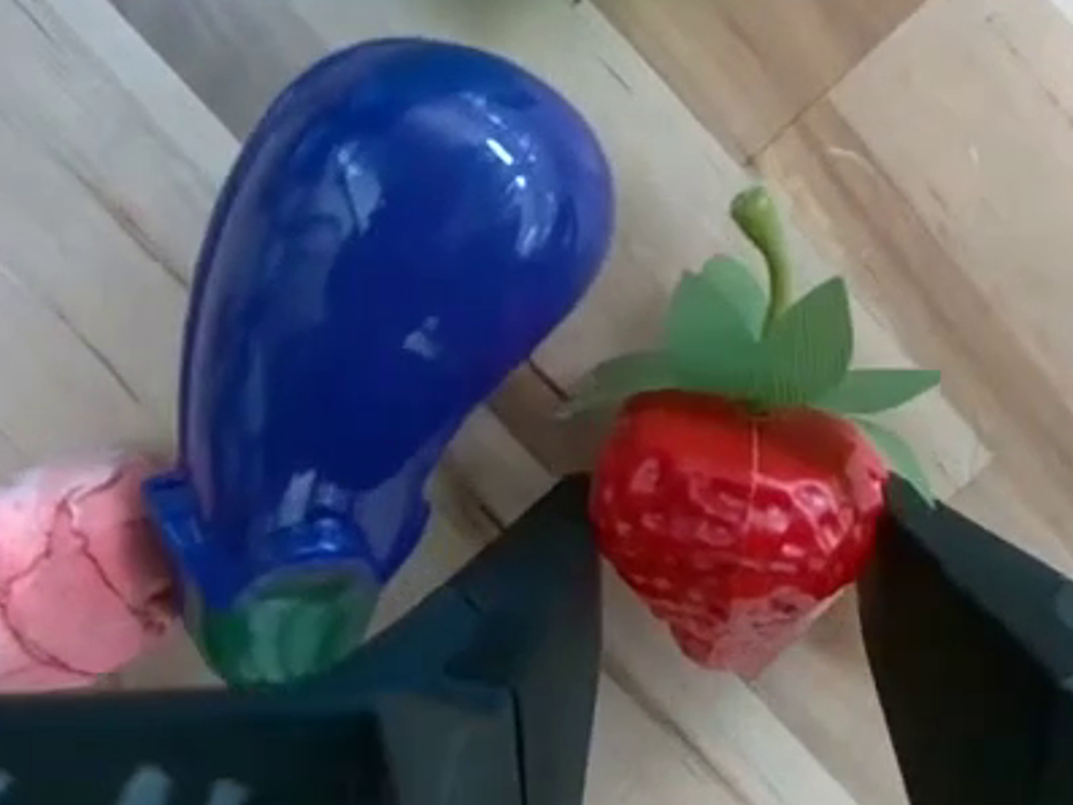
Vertical direction in the photo, the strawberry at (x=741, y=468) to the glossy blue-purple toy eggplant: up.
With the glossy blue-purple toy eggplant as the reference, the strawberry at (x=741, y=468) lies to the right in the picture.
